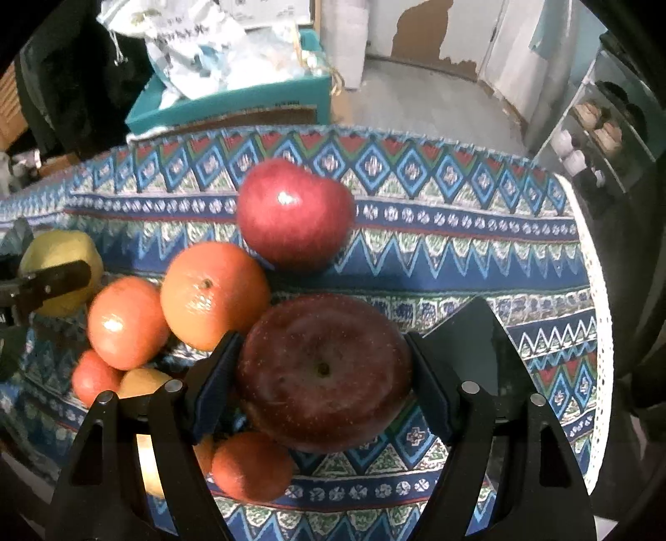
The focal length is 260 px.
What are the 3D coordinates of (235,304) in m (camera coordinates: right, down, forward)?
(-0.044, 0.018, 0.125)

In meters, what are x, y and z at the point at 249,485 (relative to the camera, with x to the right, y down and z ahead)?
(-0.036, 0.107, 0.090)

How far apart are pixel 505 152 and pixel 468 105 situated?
1.080ft

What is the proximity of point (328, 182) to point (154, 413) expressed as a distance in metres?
0.129

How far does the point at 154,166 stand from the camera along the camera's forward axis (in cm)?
20.0

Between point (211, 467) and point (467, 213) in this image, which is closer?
point (211, 467)

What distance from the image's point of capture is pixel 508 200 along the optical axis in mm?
194

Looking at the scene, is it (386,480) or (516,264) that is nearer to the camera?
(386,480)

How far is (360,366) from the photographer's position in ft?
0.273

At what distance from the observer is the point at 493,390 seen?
137 millimetres

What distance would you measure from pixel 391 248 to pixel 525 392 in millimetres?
160

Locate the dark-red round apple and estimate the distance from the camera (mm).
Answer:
(324, 370), 85 mm

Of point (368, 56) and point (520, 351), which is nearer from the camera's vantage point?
point (520, 351)

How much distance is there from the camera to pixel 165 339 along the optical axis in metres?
0.134

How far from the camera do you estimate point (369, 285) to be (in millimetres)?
179

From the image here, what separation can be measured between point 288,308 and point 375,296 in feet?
0.302

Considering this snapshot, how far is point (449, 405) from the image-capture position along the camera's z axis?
6.5 cm

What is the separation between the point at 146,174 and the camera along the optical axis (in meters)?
0.198
